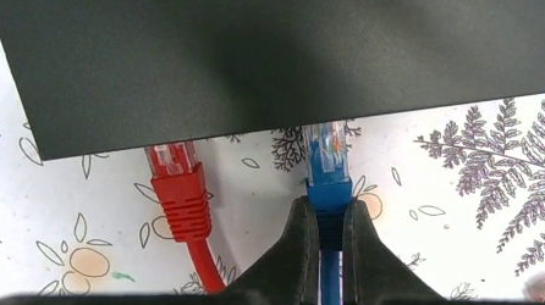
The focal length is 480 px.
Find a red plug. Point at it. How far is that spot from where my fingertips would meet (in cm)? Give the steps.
Where the fingertips would meet: at (334, 212), depth: about 14.9 cm
Red plug: at (176, 170), depth: about 13.6 cm
Ahead = object depth - fingertip depth = 13.6 - 14.9 = -1.3 cm
Right of the fingertips: about -4.5 cm
Down from the fingertips: about -1.4 cm
Straight-line distance = sqrt(ahead^2 + right^2 + down^2) = sqrt((-1.3)^2 + (-4.5)^2 + (-1.4)^2) = 4.9 cm
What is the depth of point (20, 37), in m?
0.11
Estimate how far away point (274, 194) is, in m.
0.16
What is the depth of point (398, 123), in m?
0.15
